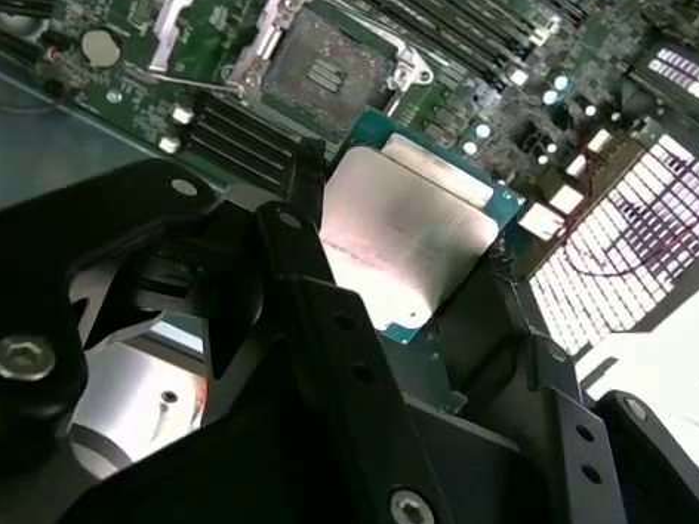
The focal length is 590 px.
**Work out which of the point at 267,82 and the point at 8,234 is closer to the camera.**
the point at 8,234

**Report the depth value at the point at 513,119. Roughly is fine.**
34 centimetres

**What's the as-the-crow-flies distance from the point at 219,91 to the point at 485,351? Roughly is fine.**
25 centimetres

**At what distance from the camera does the point at 147,284 appear? Roughly is fine.**
10 centimetres

**Estimate the distance from the camera to the point at 219,91. Roughly is fine.**
33 centimetres

